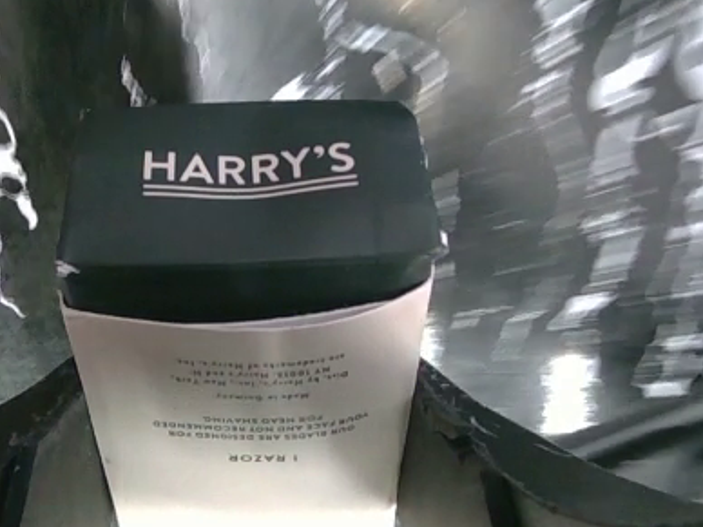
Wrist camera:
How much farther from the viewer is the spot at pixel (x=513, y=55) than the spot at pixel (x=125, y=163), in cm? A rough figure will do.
15

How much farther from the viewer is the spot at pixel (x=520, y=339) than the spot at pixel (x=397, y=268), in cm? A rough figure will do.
23

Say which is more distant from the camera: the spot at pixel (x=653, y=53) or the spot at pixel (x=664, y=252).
spot at pixel (x=664, y=252)

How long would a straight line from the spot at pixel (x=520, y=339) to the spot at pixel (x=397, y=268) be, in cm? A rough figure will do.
24

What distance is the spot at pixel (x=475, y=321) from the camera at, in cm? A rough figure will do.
30

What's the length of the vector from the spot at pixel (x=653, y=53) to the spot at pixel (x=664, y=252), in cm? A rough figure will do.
10

